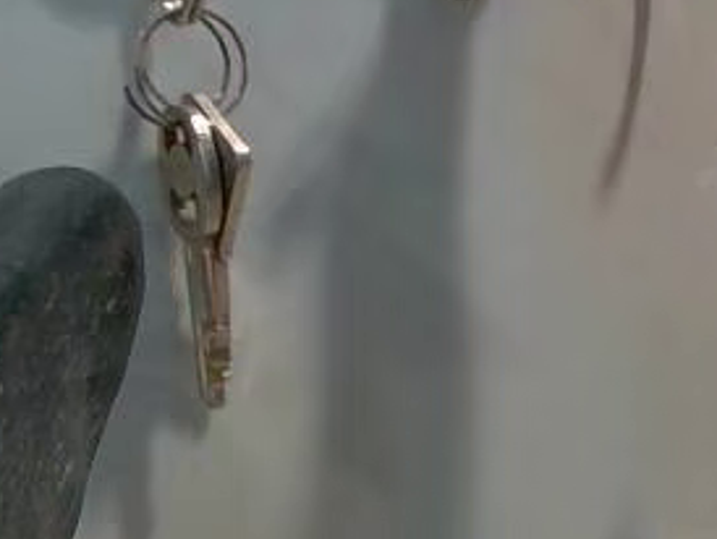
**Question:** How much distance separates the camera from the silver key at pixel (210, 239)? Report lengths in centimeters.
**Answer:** 19.0 centimeters.

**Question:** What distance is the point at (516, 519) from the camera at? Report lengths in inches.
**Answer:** 10.0 inches.

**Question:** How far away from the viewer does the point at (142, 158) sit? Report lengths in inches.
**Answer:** 7.5 inches.

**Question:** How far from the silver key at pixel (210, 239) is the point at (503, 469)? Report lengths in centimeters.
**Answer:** 9.8 centimeters.

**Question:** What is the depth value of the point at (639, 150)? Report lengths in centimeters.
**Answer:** 24.6 centimeters.

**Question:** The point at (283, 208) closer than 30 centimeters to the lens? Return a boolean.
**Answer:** True

